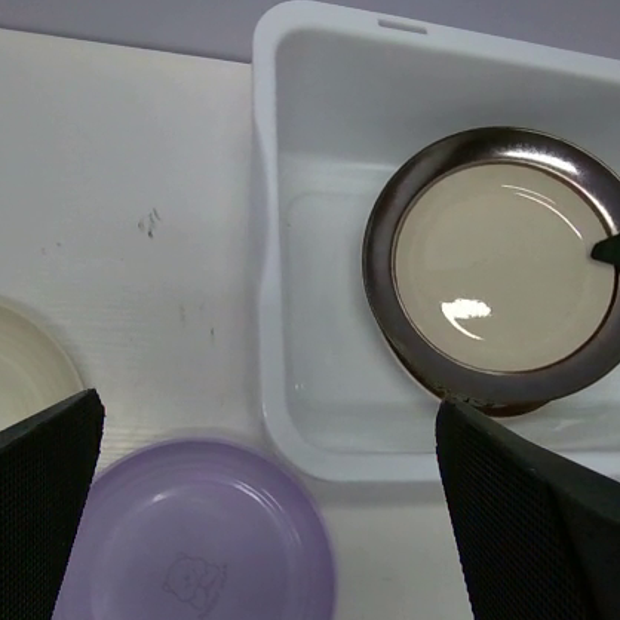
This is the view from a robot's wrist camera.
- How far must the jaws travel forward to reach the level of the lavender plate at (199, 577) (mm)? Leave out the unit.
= 44
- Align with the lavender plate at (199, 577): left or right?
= left
